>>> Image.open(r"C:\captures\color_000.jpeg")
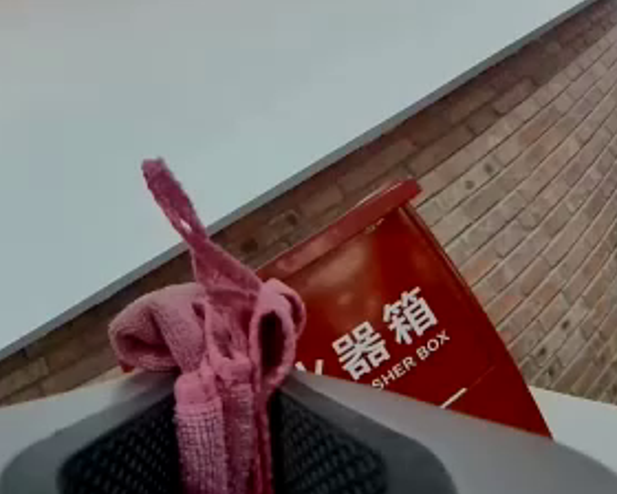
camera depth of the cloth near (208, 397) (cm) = 8.5
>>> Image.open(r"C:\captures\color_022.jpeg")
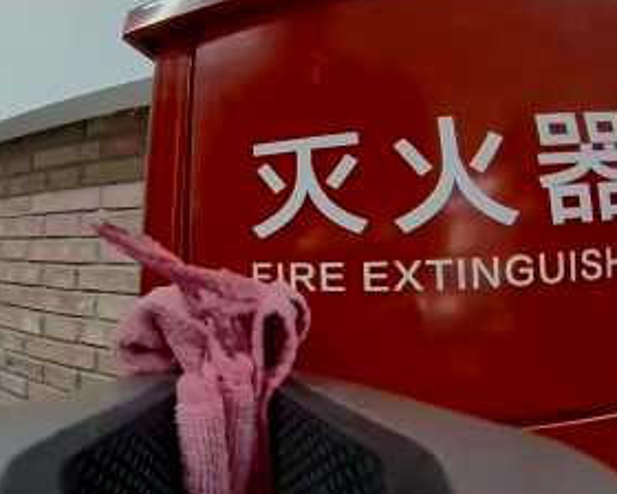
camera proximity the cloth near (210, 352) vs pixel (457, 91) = cloth near (210, 352)
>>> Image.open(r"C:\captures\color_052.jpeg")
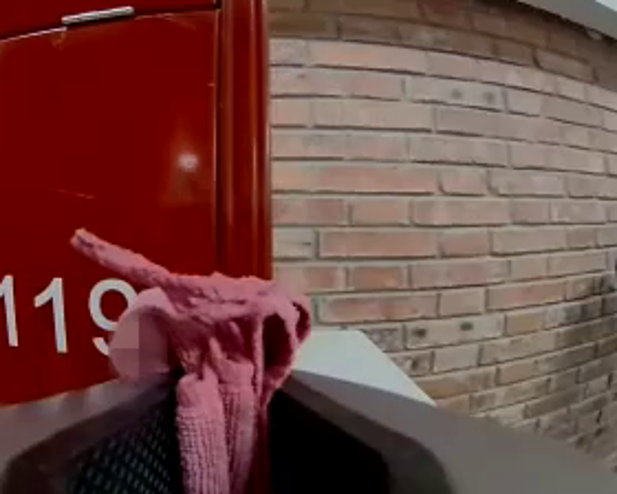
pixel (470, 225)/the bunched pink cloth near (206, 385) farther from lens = pixel (470, 225)
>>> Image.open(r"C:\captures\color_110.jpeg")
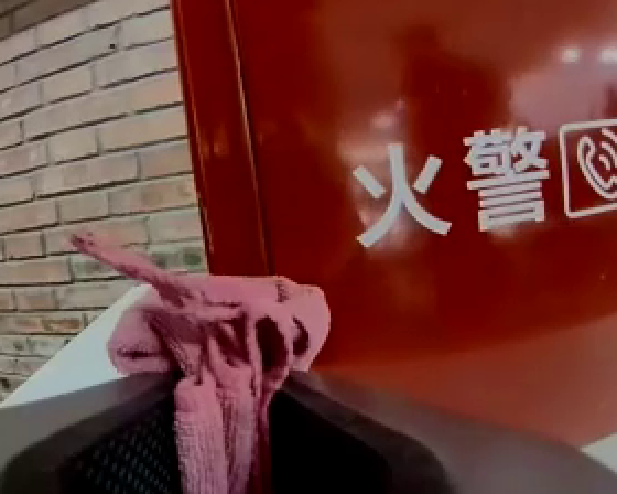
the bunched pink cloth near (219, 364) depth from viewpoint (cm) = 8.8
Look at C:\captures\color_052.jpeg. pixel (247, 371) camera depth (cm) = 9.5
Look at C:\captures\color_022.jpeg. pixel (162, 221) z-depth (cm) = 15.0
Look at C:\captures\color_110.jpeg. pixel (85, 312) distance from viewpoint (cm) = 57.4
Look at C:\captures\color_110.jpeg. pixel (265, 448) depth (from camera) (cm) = 9.5
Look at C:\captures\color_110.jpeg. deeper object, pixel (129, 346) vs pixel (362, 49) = pixel (362, 49)
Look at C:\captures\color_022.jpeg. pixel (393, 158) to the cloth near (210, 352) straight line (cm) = 9.8
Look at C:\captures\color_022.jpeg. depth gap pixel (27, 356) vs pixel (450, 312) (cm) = 50.3
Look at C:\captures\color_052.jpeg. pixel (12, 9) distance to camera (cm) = 10.3
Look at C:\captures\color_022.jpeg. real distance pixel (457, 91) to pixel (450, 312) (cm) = 8.7
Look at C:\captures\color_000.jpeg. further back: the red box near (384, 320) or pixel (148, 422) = red box near (384, 320)
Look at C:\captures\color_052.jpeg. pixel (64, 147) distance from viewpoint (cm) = 11.7
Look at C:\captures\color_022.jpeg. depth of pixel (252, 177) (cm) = 14.3
